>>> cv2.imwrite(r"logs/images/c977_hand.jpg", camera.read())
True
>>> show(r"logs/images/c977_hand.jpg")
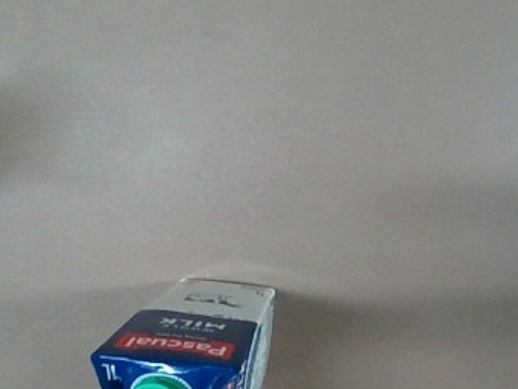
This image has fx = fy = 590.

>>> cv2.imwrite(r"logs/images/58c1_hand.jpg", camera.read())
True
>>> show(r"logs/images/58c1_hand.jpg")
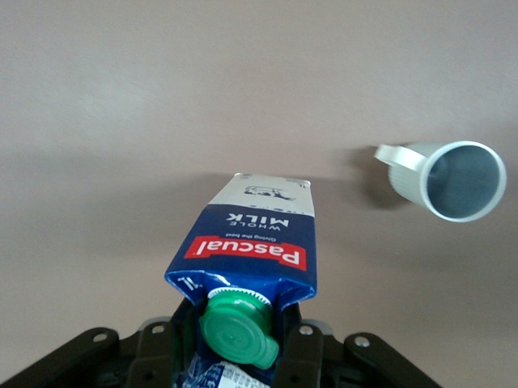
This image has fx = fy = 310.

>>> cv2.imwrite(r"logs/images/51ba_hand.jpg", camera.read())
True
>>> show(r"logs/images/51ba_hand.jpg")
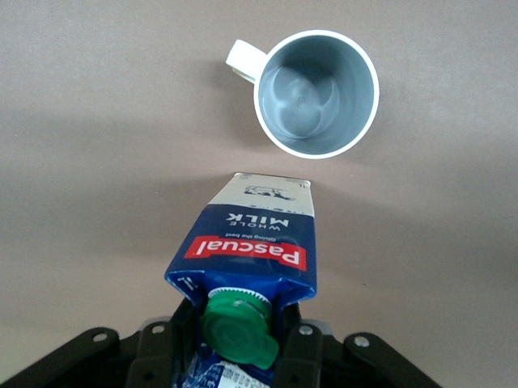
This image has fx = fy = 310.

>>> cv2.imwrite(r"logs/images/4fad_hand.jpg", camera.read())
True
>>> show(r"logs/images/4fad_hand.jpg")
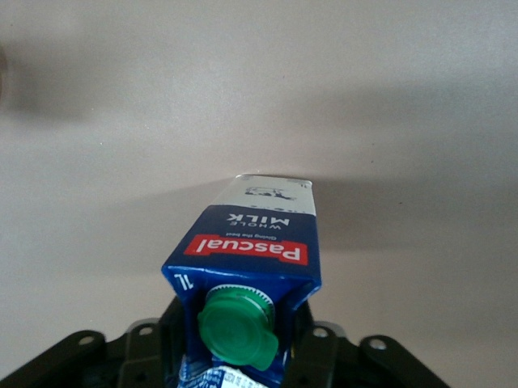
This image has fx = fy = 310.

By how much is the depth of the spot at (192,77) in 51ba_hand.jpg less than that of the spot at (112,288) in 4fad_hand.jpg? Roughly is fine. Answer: 8 cm
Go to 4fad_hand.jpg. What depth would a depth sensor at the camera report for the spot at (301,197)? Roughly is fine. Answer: 23 cm
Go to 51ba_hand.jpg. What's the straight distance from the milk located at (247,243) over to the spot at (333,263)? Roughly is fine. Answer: 21 cm
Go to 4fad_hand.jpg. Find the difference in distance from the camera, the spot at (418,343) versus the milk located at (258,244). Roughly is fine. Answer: 21 cm
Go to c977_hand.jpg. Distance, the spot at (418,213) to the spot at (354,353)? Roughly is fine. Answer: 12 cm
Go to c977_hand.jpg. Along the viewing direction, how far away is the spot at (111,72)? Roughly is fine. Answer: 46 cm
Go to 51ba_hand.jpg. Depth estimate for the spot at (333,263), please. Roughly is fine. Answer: 34 cm
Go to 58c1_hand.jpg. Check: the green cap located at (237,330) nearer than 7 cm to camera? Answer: no
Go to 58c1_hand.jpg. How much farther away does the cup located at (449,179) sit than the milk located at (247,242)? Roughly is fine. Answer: 23 cm
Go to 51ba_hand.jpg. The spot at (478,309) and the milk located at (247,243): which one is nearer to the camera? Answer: the milk located at (247,243)
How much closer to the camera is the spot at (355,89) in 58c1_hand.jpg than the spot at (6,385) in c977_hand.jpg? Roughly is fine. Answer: 9 cm
